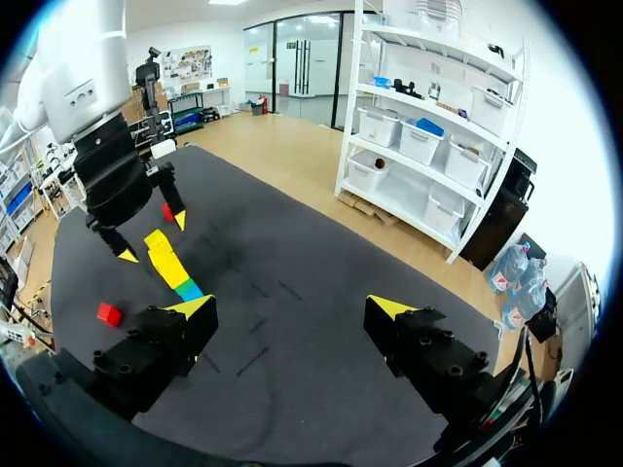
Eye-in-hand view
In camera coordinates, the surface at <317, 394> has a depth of 0.19 metres.
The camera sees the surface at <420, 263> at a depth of 1.18 metres.
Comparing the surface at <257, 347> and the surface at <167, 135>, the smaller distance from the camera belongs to the surface at <257, 347>.
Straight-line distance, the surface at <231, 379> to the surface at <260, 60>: 4.24 metres.
